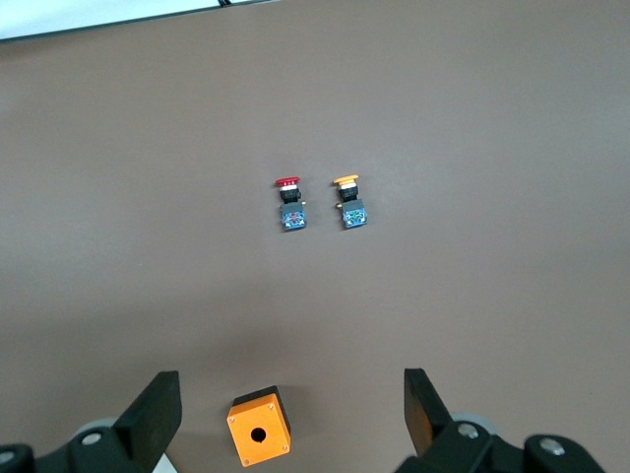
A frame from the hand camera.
Ignoring left-right and up-down, how far ahead of the fingers along the tool axis is the red-capped button located at x=289, y=201, in m? No need to be exact.
Answer:
About 0.43 m.
How should I move, left or right, to get my gripper in line with the red-capped button located at x=289, y=201?
Answer:
Left.
Please report the distance between the fingertips and the yellow-capped button located at x=348, y=201. Answer in m. No need to be exact.
Answer:
About 0.43 m.
Check the wrist cam and decide if the hand goes up or down to aim at the red-capped button located at x=289, y=201.
Answer:
Up.
